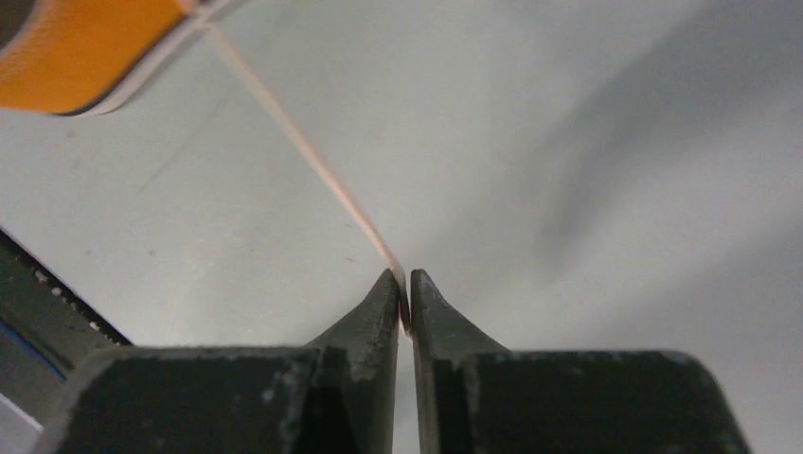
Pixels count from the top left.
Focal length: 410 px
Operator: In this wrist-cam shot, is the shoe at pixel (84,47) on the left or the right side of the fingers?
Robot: Left
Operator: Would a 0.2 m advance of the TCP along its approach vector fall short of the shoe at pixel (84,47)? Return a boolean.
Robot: False
